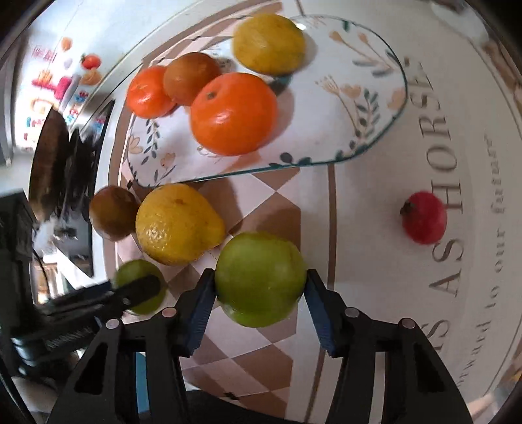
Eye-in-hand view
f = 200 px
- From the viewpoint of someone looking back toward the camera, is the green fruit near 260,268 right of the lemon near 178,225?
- No.
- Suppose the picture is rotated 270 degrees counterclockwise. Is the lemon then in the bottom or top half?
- Top.
